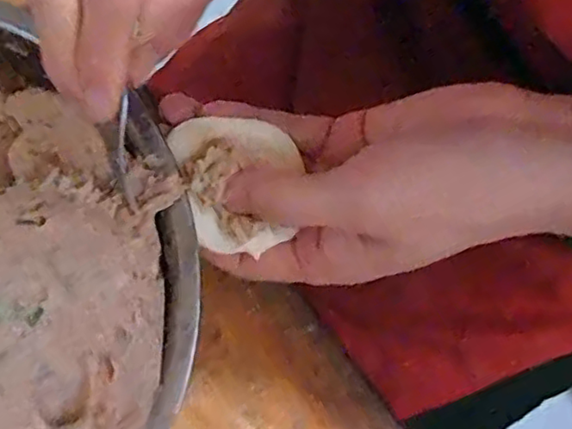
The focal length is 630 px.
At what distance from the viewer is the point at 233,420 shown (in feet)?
1.018

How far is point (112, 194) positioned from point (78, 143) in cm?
3.2

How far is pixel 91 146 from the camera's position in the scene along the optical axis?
25.1cm

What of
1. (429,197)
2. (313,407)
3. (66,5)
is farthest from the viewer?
(313,407)

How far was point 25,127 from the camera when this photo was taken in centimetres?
24.9

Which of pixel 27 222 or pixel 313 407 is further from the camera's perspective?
pixel 313 407

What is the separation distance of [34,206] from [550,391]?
0.482 meters

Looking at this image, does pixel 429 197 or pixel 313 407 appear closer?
pixel 429 197

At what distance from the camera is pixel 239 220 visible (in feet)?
0.811

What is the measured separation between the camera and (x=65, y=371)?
0.200 meters

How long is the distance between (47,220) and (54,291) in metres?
0.026

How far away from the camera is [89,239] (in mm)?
215

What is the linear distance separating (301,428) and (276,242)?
108 mm

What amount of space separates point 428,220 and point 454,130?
0.036 metres

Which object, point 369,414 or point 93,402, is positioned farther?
point 369,414

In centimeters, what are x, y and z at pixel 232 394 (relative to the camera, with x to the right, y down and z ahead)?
(-2.7, 8.8, 31.3)

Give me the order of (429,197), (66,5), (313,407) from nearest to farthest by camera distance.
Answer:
(66,5), (429,197), (313,407)

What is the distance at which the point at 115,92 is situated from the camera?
203mm

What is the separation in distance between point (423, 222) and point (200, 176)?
0.087m

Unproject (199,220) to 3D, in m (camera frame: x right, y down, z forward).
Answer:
(-0.036, 0.002, 0.255)

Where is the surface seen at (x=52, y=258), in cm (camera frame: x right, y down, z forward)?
(-7.9, 1.4, 20.6)

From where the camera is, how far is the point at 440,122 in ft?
0.785

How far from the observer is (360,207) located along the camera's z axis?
0.737ft
